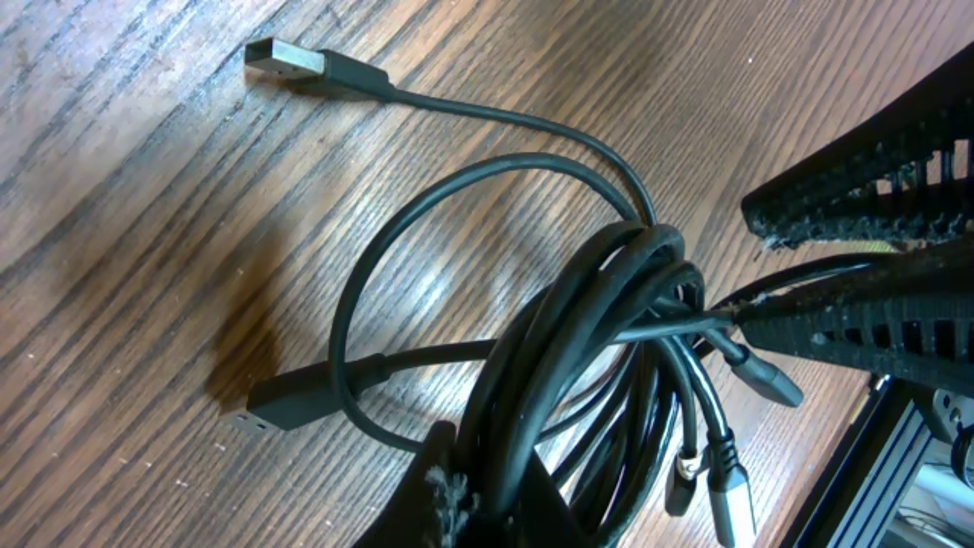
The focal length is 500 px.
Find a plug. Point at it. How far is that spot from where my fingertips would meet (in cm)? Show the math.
Where the fingertips would meet: at (483, 450), depth ≈ 9.5 cm
Plug: at (728, 484), depth ≈ 13.3 cm
Forward = object depth - fingertip depth = 13.3 - 9.5 = 3.8 cm
Right of the fingertips ≈ 6.6 cm
Down from the fingertips ≈ 2.3 cm
Total distance = √(forward² + right² + down²) = √(3.8² + 6.6² + 2.3²) = 8.0 cm
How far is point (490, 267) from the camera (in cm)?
16.2
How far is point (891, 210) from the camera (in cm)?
12.4
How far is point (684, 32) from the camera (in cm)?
17.9
